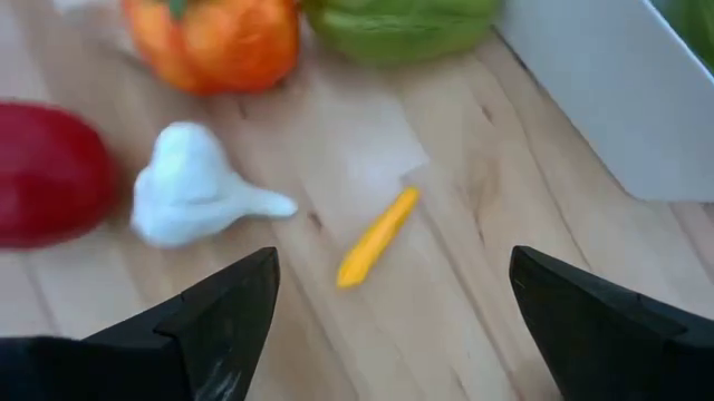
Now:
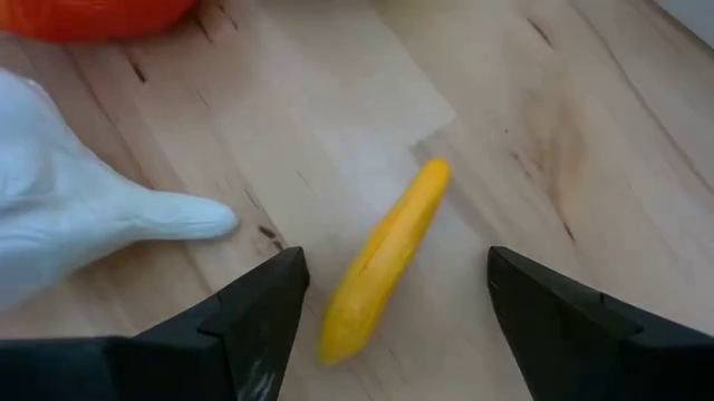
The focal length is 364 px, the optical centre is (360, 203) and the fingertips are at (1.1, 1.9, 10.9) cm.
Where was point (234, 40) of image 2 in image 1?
[301, 98]
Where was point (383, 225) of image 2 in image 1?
[378, 220]
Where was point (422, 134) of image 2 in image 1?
[406, 168]
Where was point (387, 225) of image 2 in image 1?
[381, 220]
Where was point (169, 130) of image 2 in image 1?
[260, 148]
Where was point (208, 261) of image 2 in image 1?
[280, 231]
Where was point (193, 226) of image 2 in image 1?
[274, 211]
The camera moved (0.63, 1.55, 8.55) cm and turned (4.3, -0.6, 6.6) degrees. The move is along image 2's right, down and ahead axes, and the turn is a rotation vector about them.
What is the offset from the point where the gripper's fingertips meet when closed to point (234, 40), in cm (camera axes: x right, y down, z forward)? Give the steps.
In image 1: (301, 98)
Lens distortion: small
Without the rotation = (301, 98) rotated by (-4.3, 0.6, -6.6) degrees = (296, 134)
Shift in y = 134 - 40 = 94 px
Pixels from centre = 134 - 203 = -69 px
Depth = (focal length * move down - pixels from centre * move ahead) / shift = (364 * 1.55 - (-69) * 8.55) / 94 = (564.2 - (-589.95)) / 94 = 1154.15 / 94 = 12.3 cm
Right of the camera = (x - centre x) * depth / focal length = (234 - 360) * 12.3 / 364 = -4.3 cm
Down from the camera = (y - centre y) * depth / focal length = (40 - 203) * 12.3 / 364 = -5.5 cm
From the fingertips = (right, down, depth) - fingertips = (-4.3, -5.5, 12.3) - (1.1, 1.9, 10.9) = (-5.4, -7.4, 1.4) cm
Between the fingers? no
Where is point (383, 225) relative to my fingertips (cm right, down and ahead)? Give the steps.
In image 1: (378, 220)
Lens distortion: small
Without the rotation = (378, 220) rotated by (-4.3, 0.6, -6.6) degrees = (385, 245)
Shift in y = 245 - 225 = 20 px
Pixels from centre = 245 - 203 = 42 px
Depth = (focal length * move down - pixels from centre * move ahead) / shift = (364 * 1.55 - 42 * 8.55) / 20 = (564.2 - 359.1) / 20 = 205.1 / 20 = 10.3 cm
Right of the camera = (x - centre x) * depth / focal length = (383 - 360) * 10.3 / 364 = 0.7 cm
Down from the camera = (y - centre y) * depth / focal length = (225 - 203) * 10.3 / 364 = 0.6 cm
From the fingertips = (right, down, depth) - fingertips = (0.7, 0.6, 10.3) - (1.1, 1.9, 10.9) = (-0.4, -1.3, -0.6) cm
Between the fingers? maybe
